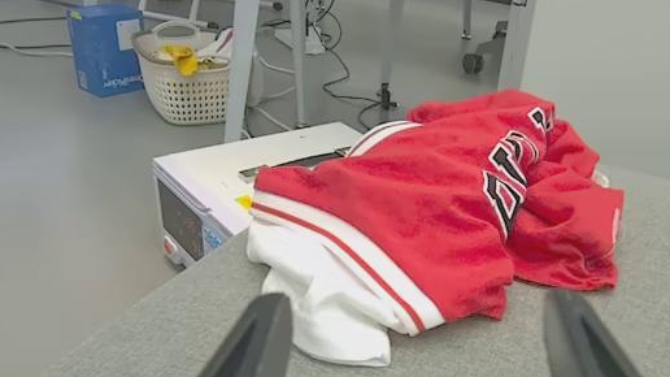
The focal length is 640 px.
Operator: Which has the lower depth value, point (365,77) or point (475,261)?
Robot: Point (475,261)
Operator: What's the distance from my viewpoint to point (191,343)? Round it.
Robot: About 0.29 m
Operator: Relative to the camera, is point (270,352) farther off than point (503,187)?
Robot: Nope
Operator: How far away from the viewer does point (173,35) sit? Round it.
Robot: About 1.53 m
